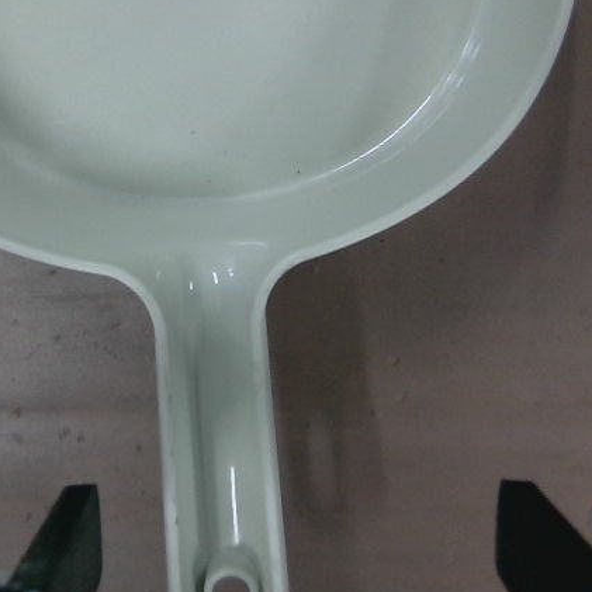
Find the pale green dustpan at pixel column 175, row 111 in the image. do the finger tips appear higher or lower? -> lower
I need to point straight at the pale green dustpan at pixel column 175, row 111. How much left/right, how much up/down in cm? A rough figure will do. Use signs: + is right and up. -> [-4, +10]
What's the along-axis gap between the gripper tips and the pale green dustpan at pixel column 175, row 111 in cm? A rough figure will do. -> 8
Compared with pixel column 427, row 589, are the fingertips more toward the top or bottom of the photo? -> top
